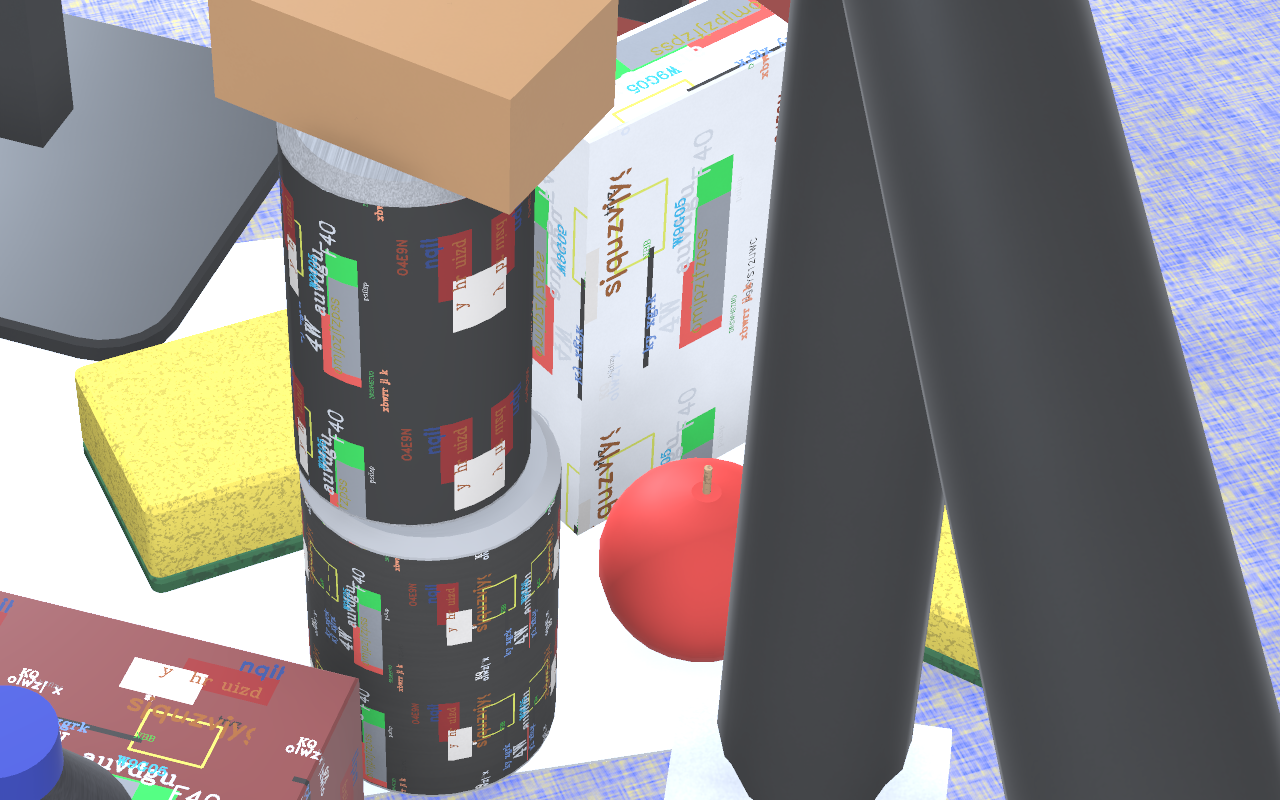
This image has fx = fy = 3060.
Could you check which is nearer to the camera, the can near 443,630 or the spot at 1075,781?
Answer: the spot at 1075,781
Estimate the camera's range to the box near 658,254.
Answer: 93.4 cm
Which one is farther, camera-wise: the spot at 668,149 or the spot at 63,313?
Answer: the spot at 63,313
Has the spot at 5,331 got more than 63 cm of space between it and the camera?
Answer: yes
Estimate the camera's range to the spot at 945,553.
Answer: 95.7 cm
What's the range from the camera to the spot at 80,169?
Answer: 110.5 cm
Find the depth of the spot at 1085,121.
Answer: 53.1 cm
